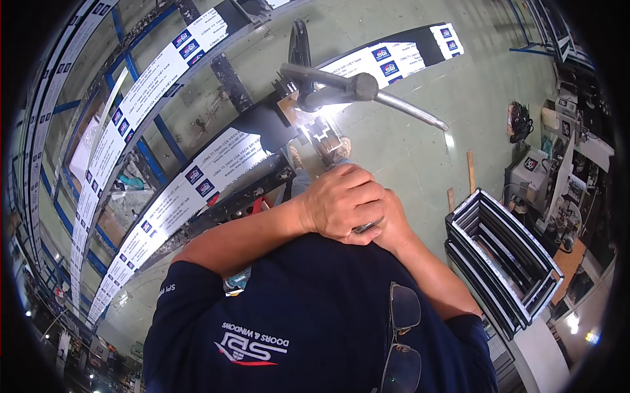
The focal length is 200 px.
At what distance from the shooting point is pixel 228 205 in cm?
50.7

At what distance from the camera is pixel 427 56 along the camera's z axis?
0.345 m

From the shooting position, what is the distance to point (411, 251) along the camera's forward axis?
0.976ft

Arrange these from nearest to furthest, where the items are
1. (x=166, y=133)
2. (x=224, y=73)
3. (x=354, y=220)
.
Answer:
(x=354, y=220)
(x=224, y=73)
(x=166, y=133)

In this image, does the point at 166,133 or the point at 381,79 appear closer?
the point at 381,79

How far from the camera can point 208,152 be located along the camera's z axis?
387mm

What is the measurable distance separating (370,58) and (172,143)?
112.9cm

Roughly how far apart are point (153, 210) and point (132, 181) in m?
0.255

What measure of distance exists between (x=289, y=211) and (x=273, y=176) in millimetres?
204

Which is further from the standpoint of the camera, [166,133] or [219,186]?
[166,133]

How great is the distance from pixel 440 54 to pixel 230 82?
533mm

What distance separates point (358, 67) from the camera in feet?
1.153

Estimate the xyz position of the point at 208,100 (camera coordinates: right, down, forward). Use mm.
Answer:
(-663, -633, 1033)

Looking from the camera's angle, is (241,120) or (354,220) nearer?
(354,220)

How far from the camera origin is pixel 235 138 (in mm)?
386

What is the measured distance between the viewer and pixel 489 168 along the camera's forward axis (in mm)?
1721

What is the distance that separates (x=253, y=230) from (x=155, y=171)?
1.313 ft

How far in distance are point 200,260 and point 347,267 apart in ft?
0.739

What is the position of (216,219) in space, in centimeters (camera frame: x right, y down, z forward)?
(-27.2, 5.4, 51.8)

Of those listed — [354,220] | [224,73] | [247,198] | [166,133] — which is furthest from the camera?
[166,133]

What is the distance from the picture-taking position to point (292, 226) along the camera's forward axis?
31.0 centimetres

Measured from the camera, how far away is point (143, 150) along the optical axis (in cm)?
40.5

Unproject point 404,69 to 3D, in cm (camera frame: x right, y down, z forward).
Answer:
(21.0, -30.6, 36.1)
